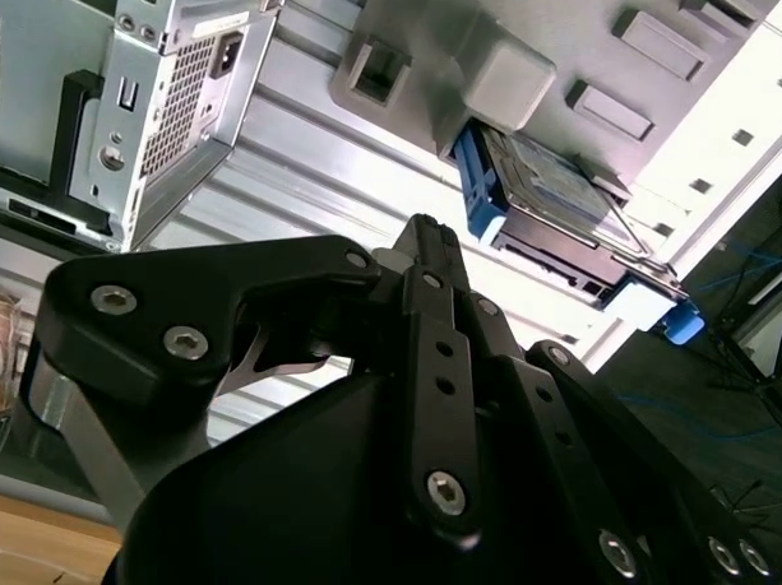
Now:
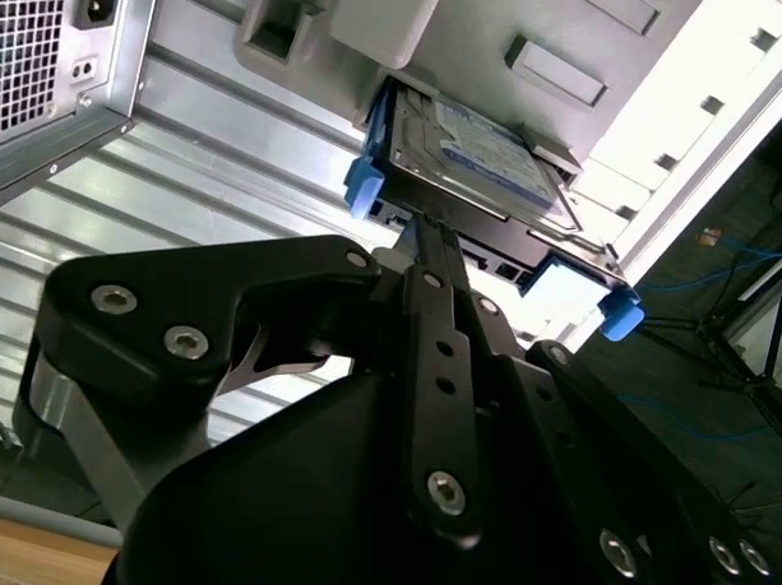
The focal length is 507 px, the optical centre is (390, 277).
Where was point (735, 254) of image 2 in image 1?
[744, 259]
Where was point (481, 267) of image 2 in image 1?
[571, 284]
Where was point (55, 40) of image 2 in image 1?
[199, 90]
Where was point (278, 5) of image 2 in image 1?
[375, 55]
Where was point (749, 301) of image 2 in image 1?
[758, 305]
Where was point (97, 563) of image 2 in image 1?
hidden
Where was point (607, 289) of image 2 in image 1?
[673, 303]
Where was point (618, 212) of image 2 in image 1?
[655, 228]
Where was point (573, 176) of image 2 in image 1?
[625, 201]
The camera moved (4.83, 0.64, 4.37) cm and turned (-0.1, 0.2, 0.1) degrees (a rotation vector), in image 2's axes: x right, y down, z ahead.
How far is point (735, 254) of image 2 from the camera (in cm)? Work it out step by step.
In image 1: (744, 259)
Lens distortion: small
Without the rotation = (744, 259) rotated by (0.1, -0.2, -0.1) degrees = (741, 258)
Disparity in x = 741 − 735 = 6 px, too small to triangulate
Estimated depth ≈ 124.3 cm
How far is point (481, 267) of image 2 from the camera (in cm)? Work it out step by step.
In image 1: (571, 284)
Lens distortion: small
Without the rotation = (571, 284) rotated by (0.1, -0.2, -0.1) degrees = (569, 283)
Disparity in x = 569 − 481 = 88 px
Pixels from centre = 569 − 390 = 179 px
Depth = (focal length × move right − pixels from centre × move ahead) ÷ disparity = (507 × 4.83 − 179 × 4.37) ÷ 88 = (2448.81 − 782.23) ÷ 88 = 1666.58 ÷ 88 = 18.9 cm
